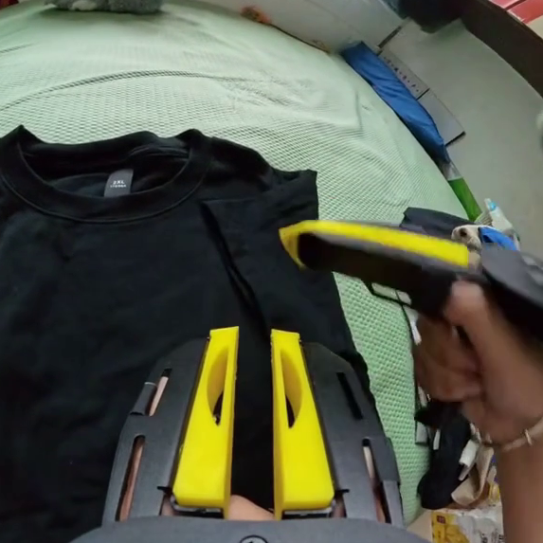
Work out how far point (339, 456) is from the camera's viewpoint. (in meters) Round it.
Looks like 0.06 meters.
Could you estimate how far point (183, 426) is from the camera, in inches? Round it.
Depth: 3 inches.
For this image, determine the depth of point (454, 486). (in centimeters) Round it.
It's roughly 24 centimeters from the lens.
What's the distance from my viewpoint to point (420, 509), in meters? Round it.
The depth is 0.25 meters.
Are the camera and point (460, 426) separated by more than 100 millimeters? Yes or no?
Yes
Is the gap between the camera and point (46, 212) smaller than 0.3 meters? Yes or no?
Yes
